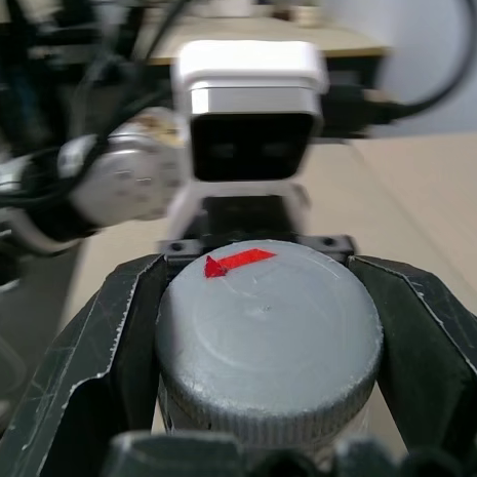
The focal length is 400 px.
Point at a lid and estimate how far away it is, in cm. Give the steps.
Location: (268, 350)
Edge pixels: (156, 321), (377, 365)
Span in pixels = √((377 − 156)² + (365 − 321)²) = 225 px
Actual span ≈ 4.4 cm
Distance from the camera = focal length × actual span ÷ span in pixels = 400 × 4.4 ÷ 225 = 7.8 cm
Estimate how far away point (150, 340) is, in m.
0.079
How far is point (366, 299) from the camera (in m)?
0.086
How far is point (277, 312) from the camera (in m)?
0.084
